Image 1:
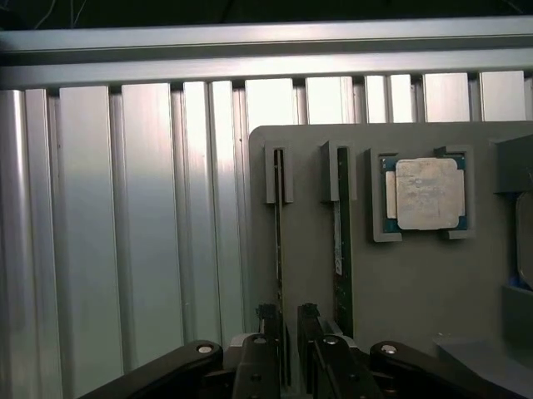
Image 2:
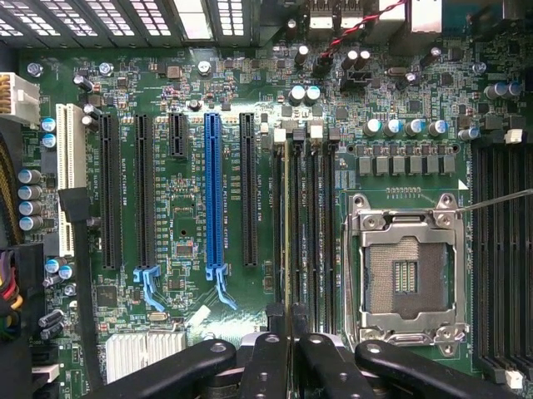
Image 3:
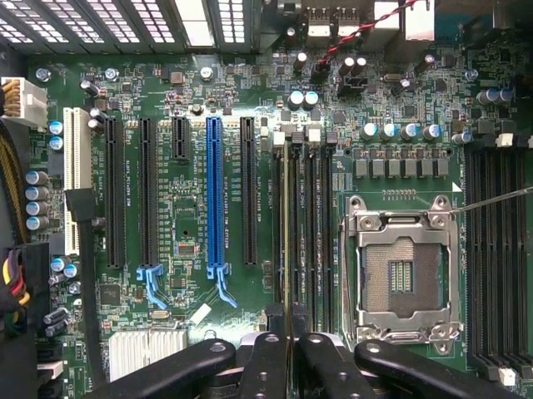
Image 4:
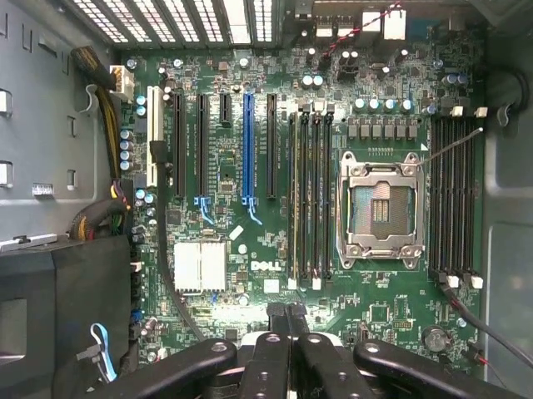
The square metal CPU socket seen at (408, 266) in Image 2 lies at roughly 20.0cm from the camera.
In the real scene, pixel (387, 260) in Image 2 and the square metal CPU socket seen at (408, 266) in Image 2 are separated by 1.4cm, point to point.
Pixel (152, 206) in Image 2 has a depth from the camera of 19.6cm.
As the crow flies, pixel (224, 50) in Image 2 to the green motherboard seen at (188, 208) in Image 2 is 9.8cm.
